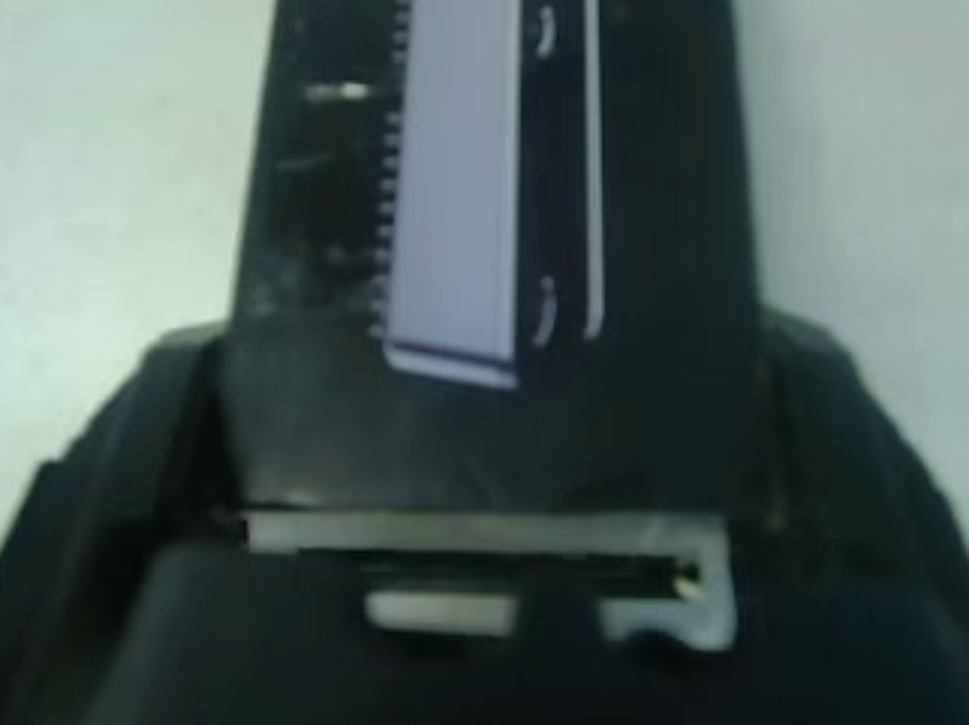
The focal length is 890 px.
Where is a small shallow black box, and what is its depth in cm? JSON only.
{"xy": [495, 311], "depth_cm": 9.4}
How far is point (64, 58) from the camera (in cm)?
14.6
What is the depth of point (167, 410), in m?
0.086
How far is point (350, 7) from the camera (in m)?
0.111
